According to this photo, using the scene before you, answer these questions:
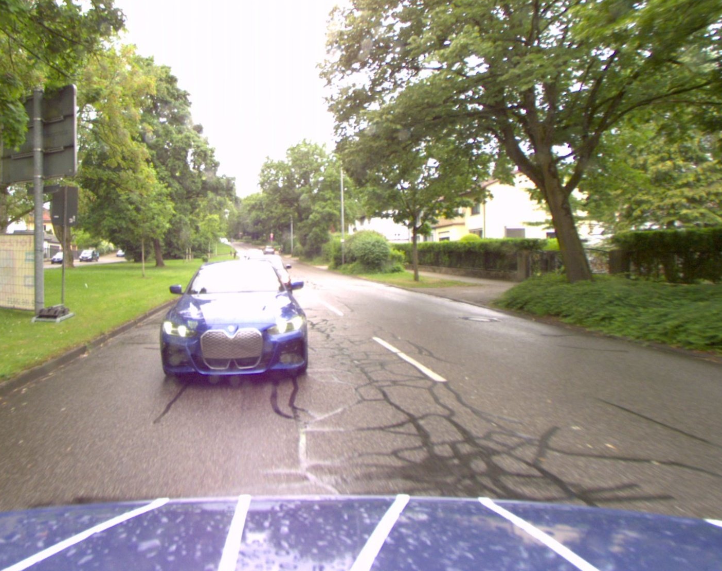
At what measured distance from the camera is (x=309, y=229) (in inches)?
1974

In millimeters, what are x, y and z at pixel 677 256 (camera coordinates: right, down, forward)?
(8565, -883, 15928)

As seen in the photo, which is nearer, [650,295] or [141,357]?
[141,357]

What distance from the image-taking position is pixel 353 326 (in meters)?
10.5

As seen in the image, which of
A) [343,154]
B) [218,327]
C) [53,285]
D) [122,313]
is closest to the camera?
[218,327]

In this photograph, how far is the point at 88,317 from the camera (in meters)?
9.97

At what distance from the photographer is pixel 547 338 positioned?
32.9 ft

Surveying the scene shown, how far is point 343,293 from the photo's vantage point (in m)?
18.2

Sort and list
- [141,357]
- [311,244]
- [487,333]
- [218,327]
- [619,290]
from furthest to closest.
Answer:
[311,244]
[619,290]
[487,333]
[141,357]
[218,327]

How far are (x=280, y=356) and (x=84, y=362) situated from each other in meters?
3.97

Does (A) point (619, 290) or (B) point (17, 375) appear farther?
(A) point (619, 290)

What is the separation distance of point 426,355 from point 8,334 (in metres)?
7.50

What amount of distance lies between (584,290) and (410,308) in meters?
4.16

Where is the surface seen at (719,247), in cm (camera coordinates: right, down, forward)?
(860, -100, 1433)

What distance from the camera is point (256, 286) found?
24.7 feet

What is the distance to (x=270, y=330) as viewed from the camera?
552 centimetres

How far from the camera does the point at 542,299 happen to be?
12685 mm

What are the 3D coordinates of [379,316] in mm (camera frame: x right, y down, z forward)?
(295, 746, 12111)

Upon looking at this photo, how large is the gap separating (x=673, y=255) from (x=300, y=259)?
4397cm

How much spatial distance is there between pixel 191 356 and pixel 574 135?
40.3ft

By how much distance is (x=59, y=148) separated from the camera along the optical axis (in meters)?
8.83

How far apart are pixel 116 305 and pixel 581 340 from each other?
1139cm
